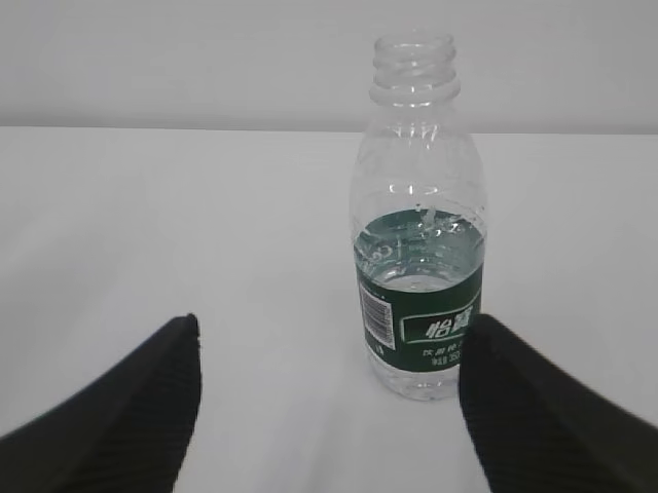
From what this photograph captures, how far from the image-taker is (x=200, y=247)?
39.1cm

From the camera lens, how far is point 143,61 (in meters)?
0.554

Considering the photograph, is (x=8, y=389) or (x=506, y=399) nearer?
(x=506, y=399)

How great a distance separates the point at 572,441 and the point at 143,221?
408 mm

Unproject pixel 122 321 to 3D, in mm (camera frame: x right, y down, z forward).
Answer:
(-137, 62, 333)

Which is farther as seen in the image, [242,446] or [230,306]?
[230,306]

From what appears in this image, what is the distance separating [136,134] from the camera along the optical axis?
1.910 feet

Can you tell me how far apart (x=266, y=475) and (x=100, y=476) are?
18.6 centimetres

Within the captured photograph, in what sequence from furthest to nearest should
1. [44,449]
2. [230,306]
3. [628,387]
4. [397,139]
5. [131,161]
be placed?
[131,161], [230,306], [628,387], [397,139], [44,449]

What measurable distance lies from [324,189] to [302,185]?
2.2cm

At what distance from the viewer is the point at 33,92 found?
0.624m

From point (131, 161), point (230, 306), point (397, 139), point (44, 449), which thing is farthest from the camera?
point (131, 161)

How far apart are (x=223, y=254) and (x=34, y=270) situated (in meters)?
0.146

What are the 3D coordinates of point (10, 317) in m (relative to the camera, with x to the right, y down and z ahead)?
(-0.219, 0.061, 0.347)

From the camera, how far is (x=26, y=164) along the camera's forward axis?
0.547 metres

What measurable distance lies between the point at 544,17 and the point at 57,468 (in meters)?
0.469

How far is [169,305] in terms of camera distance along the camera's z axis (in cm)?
34.1

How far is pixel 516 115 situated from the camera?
0.487 metres

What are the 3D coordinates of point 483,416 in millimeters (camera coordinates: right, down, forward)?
(30, 38, 101)

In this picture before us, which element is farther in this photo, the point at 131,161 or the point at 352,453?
the point at 131,161

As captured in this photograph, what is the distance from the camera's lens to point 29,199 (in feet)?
1.578

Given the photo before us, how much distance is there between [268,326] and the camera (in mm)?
316

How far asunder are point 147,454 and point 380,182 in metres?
0.143
